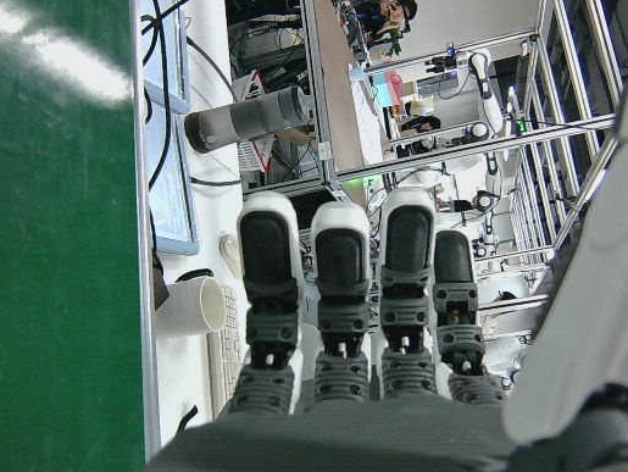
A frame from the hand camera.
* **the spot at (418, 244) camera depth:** 19.0 cm
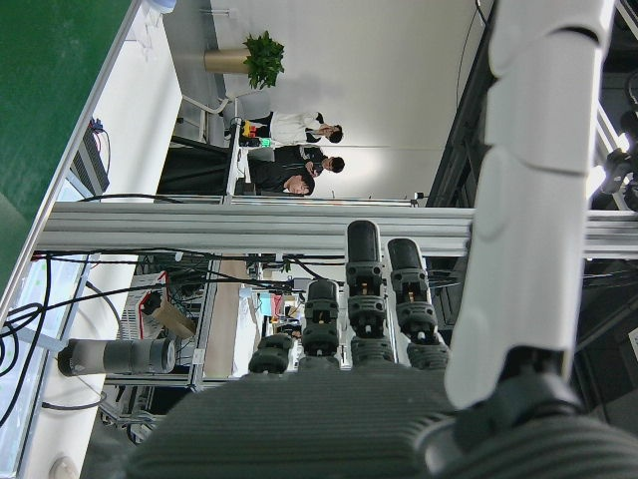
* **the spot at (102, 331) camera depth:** 115.3 cm
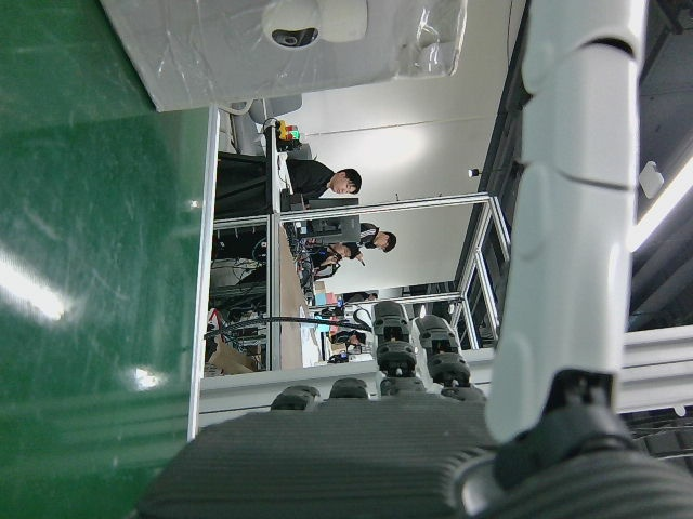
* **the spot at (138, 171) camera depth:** 23.8 cm
